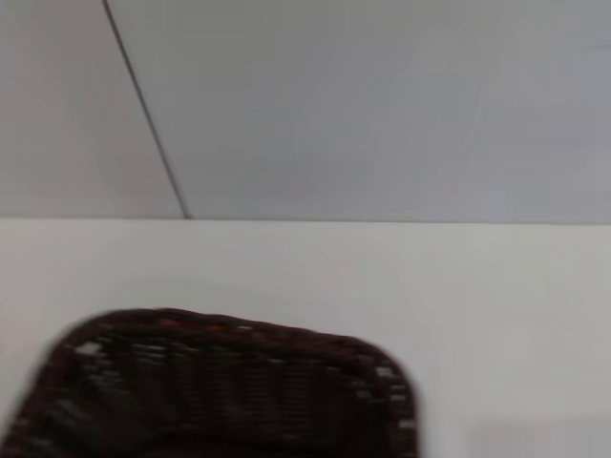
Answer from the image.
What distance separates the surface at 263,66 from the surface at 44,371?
I'd say 229 millimetres.
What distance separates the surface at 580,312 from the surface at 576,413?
I'd say 81 millimetres.
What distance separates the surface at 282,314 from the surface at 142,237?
I'd say 156 millimetres.
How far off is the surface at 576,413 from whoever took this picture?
373 millimetres or so.
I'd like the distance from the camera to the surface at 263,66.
388 millimetres or so.
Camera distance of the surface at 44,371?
310 millimetres from the camera.
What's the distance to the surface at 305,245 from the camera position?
Approximately 491 millimetres.
